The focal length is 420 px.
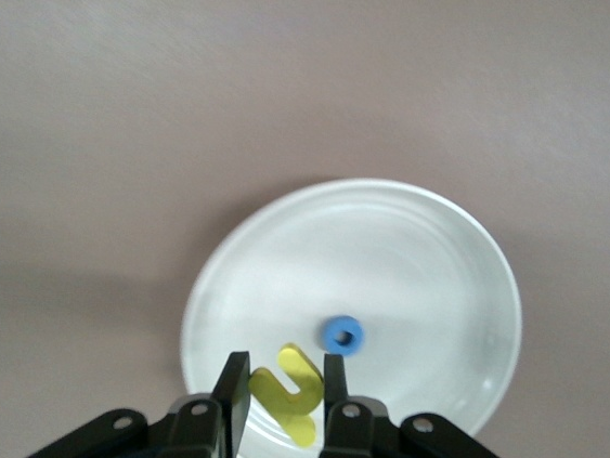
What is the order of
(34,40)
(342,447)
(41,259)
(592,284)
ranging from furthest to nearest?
(592,284) → (41,259) → (34,40) → (342,447)

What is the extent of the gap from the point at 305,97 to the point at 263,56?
0.031 meters

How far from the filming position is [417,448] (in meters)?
0.102

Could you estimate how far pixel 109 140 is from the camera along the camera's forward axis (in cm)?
22.8

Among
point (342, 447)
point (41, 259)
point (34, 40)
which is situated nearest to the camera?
point (342, 447)

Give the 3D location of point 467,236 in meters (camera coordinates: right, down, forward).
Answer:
(0.094, 0.004, 0.239)

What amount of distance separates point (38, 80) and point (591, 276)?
0.352 m

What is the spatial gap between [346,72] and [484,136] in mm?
92

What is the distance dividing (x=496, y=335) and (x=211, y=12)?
249 millimetres

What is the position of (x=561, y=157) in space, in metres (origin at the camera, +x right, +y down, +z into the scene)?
(0.160, -0.045, 0.254)

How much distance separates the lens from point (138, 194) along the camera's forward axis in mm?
236

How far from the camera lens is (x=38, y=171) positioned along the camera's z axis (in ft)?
0.747

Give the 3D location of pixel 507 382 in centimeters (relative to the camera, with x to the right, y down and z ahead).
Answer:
(12.6, 9.6, 25.6)

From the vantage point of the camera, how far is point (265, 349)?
0.260m

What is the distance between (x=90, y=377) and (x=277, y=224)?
15.1 cm

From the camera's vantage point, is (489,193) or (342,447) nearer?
(342,447)

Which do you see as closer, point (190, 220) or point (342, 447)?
point (342, 447)

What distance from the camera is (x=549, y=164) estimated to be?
25.4 centimetres

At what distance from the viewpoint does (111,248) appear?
241 mm

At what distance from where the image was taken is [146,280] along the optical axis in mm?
248

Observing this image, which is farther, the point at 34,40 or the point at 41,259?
the point at 41,259

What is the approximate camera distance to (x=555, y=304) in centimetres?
27.8

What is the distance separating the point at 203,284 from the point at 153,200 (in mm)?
56
